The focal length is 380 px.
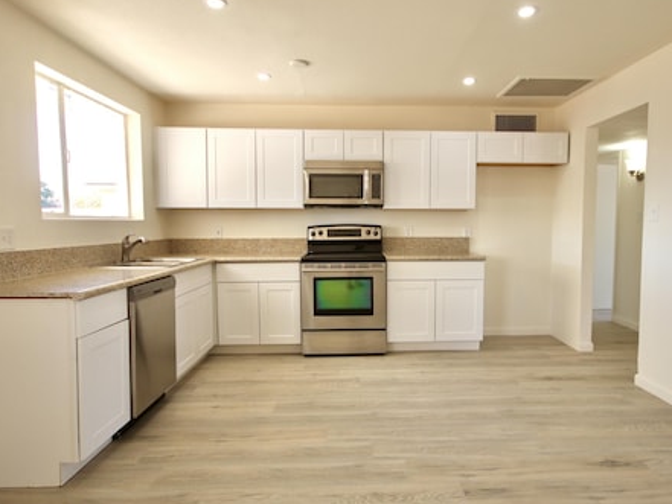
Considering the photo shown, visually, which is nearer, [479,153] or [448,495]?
[448,495]

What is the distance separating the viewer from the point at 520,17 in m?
2.21

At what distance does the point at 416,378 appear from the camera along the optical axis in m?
3.23

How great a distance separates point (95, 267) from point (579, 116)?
4.61m

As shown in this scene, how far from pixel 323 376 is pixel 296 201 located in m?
1.80

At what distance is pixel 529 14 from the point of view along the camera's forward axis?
2.16m

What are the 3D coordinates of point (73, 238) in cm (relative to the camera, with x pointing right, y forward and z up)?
(-186, 301, 11)

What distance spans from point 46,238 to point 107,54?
4.80 feet

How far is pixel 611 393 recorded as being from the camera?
8.99 ft

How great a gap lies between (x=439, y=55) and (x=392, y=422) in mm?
2678

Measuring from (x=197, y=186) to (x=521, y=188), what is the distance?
3.57 m

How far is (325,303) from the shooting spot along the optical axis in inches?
152

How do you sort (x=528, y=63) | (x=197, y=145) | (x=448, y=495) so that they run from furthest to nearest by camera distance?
(x=197, y=145) → (x=528, y=63) → (x=448, y=495)

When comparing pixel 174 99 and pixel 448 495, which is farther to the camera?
pixel 174 99

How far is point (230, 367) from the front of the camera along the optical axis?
3.70 metres

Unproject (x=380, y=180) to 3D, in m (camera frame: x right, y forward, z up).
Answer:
(0.48, 3.92, 0.75)

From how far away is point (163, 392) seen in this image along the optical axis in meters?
2.92

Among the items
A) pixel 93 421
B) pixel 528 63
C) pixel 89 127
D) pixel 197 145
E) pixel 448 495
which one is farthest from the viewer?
pixel 197 145

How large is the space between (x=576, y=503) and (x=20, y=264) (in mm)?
3284

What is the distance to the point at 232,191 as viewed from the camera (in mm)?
4143

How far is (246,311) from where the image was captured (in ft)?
13.0

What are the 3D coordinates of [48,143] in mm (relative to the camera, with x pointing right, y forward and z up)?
(-1970, 2909, 759)

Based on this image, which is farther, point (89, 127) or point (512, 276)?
point (512, 276)
